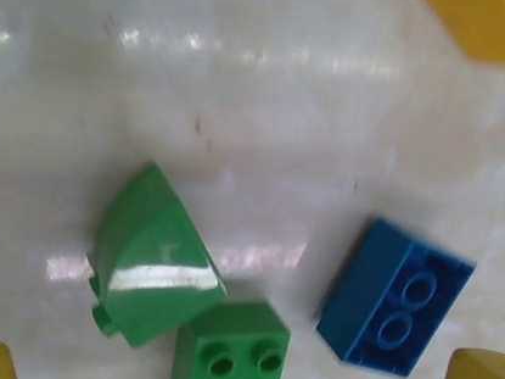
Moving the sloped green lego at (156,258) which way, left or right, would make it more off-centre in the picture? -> left
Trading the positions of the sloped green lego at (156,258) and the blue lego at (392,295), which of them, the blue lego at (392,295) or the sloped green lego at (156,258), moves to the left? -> the blue lego
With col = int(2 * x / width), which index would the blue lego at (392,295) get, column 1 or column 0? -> column 1
